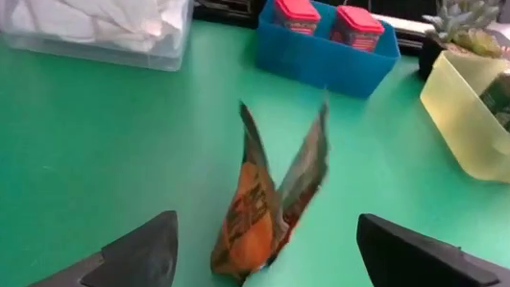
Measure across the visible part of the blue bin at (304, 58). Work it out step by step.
Real size ≈ 18.0 cm
Edge pixels: (258, 26), (392, 67)
Size in pixels = √((392 - 258)² + (67 - 26)²) = 140 px
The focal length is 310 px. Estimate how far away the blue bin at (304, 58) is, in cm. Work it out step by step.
Distance from the camera = focal length × real size / size in pixels = 310 × 18.0 / 140 = 39.9 cm
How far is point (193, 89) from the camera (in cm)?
38.6
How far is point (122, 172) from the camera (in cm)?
28.5
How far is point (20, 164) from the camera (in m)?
0.27
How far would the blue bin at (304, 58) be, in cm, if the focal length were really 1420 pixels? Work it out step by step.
Distance from the camera = focal length × real size / size in pixels = 1420 × 18.0 / 140 = 182.6 cm
